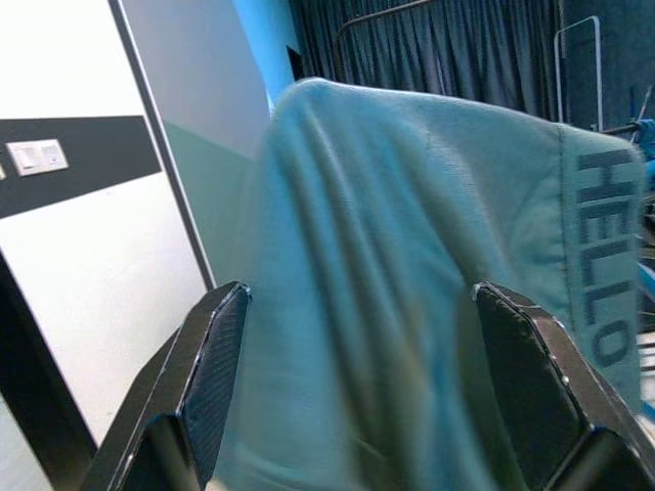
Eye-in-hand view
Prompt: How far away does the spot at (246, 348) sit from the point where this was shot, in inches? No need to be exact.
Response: about 4 inches

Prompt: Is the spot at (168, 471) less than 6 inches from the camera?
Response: yes

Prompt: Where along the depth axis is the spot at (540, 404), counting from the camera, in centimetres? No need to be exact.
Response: about 8 centimetres

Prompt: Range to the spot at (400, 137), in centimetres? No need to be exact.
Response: about 11 centimetres

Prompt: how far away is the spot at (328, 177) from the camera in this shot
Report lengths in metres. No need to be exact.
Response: about 0.11 metres

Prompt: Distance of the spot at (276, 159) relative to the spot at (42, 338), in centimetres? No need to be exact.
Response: about 103 centimetres

